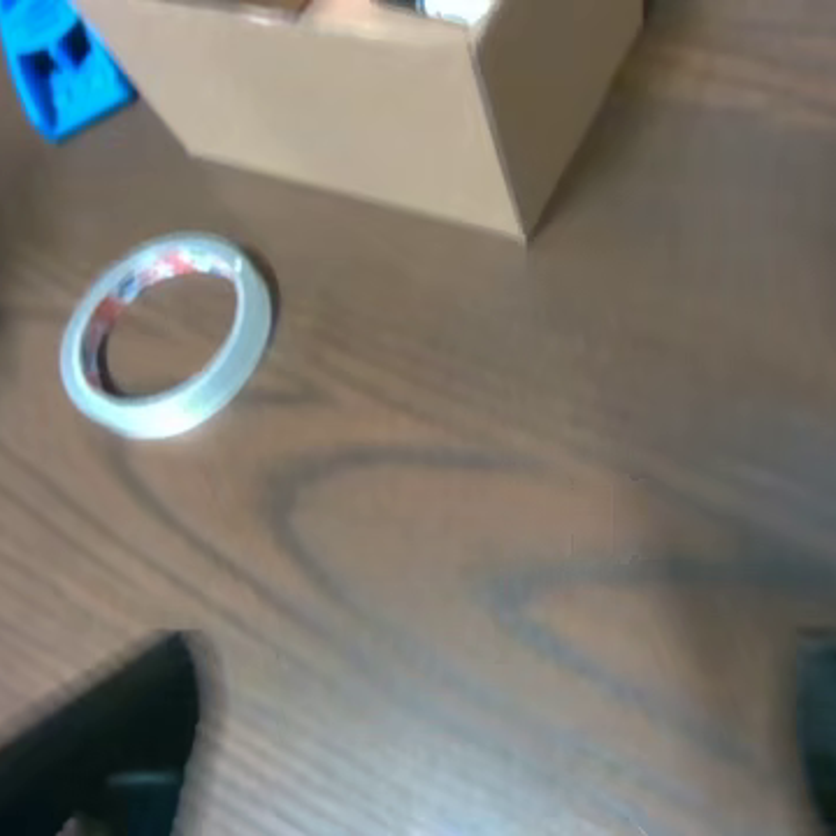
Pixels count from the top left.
the box near (402, 107) distance from fingertips (inches) ... 9.0
gripper lateral delta to the blue case near (73, 84) (inches; use signs: + is right) ... -9.2
the blue case near (73, 84) forward offset from the gripper tips along the gripper's pointing direction (inches) ... 14.8
Wrist image vertical direction from the tool axis for the blue case near (73, 84) ... up
